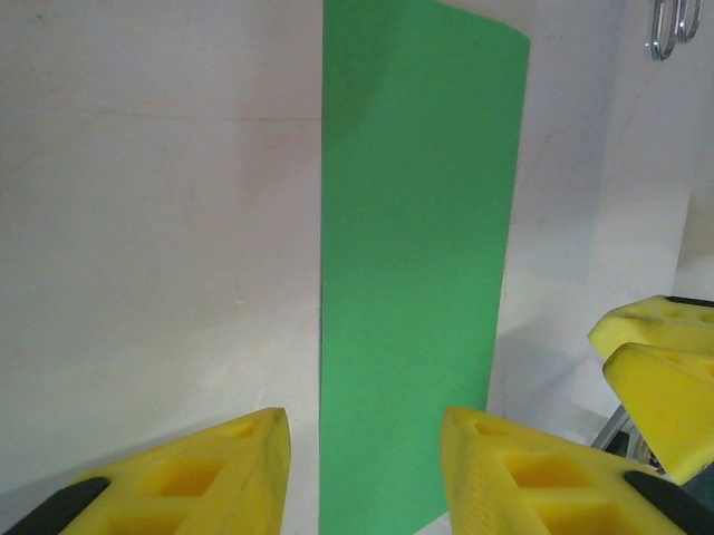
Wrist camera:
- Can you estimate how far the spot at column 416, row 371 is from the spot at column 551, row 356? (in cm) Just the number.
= 14.4
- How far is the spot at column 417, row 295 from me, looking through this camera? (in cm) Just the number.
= 15.6
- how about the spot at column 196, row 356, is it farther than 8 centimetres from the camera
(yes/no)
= yes
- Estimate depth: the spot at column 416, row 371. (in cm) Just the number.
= 16.5
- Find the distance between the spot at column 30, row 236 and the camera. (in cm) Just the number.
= 7.4
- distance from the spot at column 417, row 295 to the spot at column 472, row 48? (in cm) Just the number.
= 8.8
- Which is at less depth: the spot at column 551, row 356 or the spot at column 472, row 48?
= spot at column 472, row 48
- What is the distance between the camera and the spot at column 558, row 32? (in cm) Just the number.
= 19.5
